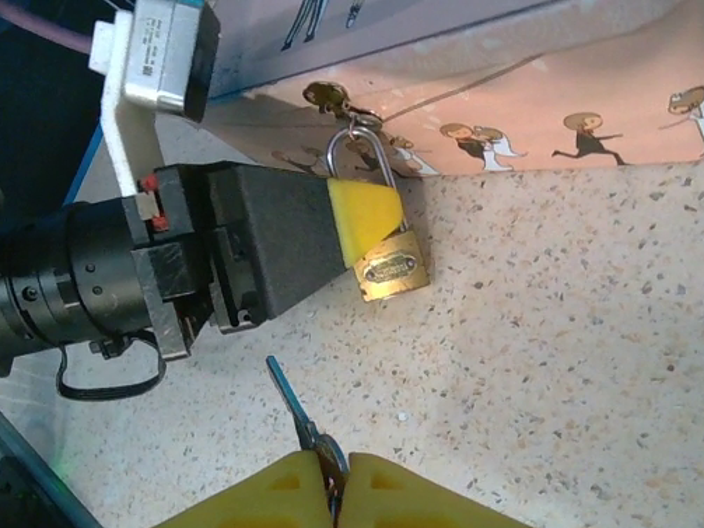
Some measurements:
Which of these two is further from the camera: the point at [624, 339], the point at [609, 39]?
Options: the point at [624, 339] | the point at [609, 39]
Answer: the point at [624, 339]
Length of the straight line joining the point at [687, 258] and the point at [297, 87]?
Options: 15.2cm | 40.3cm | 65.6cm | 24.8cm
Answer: 15.2cm
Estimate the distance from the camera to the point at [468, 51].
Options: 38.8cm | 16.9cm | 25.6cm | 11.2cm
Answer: 16.9cm
